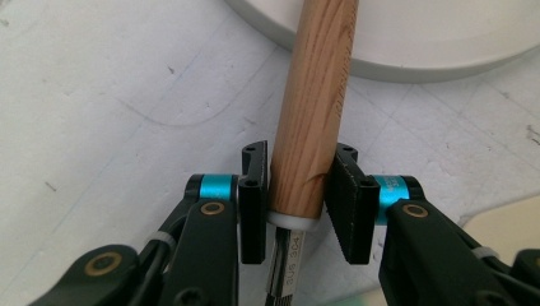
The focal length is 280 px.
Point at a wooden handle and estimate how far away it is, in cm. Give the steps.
Pixel: (308, 129)
Endpoints: (284, 100), (340, 111)
Span in pixels = sqrt((340 - 284)^2 + (111 - 100)^2) = 57 px
True span ≈ 1.6 cm
Distance from the camera = focal length * true span / span in pixels = 280 * 1.6 / 57 = 7.9 cm
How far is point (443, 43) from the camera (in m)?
0.108
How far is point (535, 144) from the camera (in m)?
0.117
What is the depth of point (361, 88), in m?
0.117
